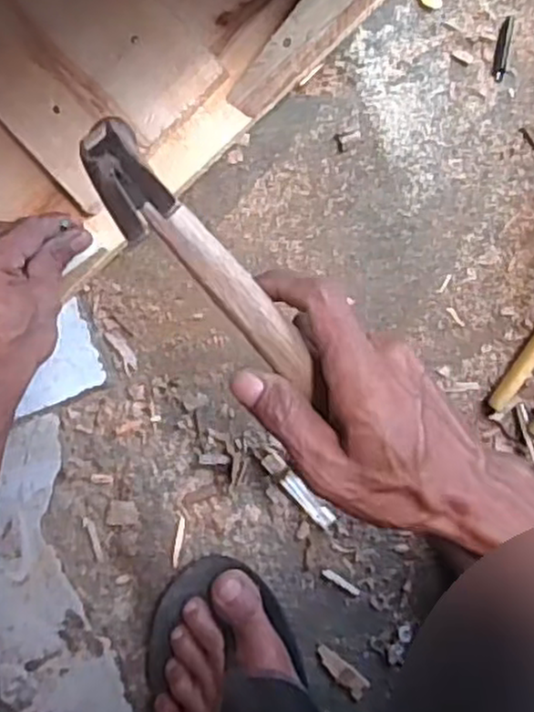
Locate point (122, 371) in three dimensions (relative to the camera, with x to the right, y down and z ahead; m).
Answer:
(-0.113, 0.009, 0.589)

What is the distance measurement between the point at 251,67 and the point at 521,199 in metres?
0.229

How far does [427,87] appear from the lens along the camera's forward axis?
52.5cm

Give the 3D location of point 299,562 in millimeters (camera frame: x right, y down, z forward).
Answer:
(27, 157, 587)

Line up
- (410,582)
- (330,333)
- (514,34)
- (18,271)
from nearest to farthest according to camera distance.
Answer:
(330,333), (18,271), (514,34), (410,582)

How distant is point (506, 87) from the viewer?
1.689 ft

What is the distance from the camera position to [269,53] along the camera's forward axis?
49.6 cm

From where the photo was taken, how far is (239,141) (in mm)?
548

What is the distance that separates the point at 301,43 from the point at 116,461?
352 mm

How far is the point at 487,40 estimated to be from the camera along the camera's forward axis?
0.511 meters

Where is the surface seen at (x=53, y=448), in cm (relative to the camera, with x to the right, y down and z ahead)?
(-16.4, 6.8, 59.0)

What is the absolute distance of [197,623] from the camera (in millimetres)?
575

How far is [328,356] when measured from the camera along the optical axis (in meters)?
0.331

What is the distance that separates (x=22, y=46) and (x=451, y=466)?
42.7 cm

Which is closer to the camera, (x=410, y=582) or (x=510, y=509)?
(x=510, y=509)

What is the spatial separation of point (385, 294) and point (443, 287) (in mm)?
45

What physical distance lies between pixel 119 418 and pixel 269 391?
0.273 meters

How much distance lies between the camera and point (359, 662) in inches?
23.18

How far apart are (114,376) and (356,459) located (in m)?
0.305

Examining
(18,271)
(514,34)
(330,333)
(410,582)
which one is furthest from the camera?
(410,582)

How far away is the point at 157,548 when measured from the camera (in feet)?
1.962

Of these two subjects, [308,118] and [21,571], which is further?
[21,571]

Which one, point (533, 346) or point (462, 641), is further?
point (462, 641)
